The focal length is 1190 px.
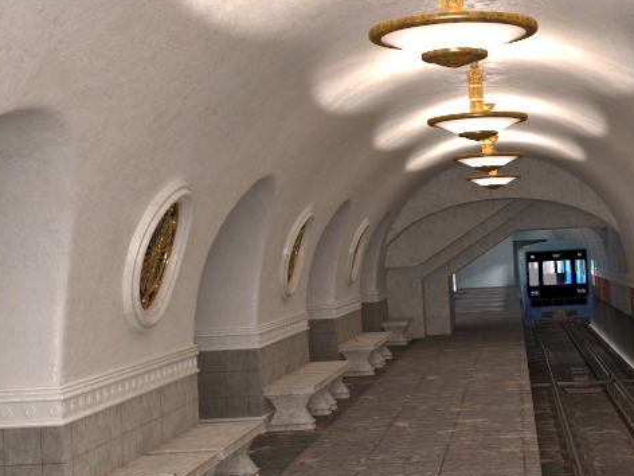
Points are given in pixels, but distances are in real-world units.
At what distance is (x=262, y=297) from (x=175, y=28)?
7.20m

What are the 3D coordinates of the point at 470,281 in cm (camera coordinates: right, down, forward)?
(825, 235, 6355)

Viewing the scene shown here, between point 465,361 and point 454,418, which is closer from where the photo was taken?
point 454,418

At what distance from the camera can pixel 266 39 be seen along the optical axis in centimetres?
874

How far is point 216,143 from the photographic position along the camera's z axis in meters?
9.98

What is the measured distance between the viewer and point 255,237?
13749 mm

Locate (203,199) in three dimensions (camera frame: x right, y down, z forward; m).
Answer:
(-0.98, -0.34, 10.55)

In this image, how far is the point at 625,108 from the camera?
1339 centimetres

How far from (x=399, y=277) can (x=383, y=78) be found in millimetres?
15781

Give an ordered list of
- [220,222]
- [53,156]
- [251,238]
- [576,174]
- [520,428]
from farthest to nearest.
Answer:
[576,174] → [251,238] → [520,428] → [220,222] → [53,156]

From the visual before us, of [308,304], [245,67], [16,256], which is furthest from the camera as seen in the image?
[308,304]

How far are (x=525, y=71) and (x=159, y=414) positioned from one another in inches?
234

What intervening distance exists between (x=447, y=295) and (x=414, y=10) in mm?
19249

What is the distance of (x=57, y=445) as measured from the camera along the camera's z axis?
8.05m

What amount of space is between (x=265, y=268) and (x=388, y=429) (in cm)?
238

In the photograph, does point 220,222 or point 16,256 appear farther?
point 220,222

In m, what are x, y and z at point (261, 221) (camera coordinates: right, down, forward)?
(-0.62, -0.19, 13.59)

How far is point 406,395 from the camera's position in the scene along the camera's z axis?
16606mm

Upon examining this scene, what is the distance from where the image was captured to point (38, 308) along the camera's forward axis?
26.4 feet

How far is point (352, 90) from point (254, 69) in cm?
313

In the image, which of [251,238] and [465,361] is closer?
[251,238]

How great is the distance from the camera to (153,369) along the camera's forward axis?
32.7 ft

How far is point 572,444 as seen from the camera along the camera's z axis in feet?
53.7
